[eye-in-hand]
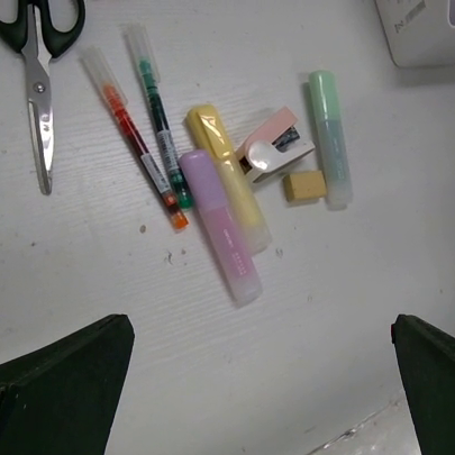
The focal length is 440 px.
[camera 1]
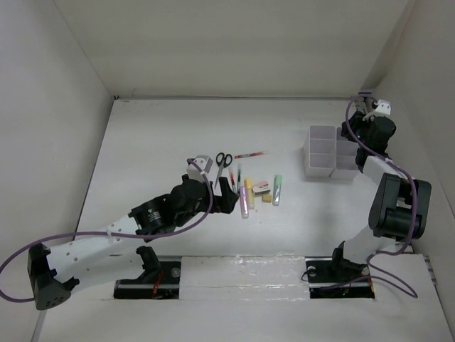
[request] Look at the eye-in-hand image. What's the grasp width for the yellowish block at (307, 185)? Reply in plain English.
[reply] Around 2.4 cm across.
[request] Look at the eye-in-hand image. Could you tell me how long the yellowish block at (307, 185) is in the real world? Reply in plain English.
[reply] It's about 3.6 cm long.
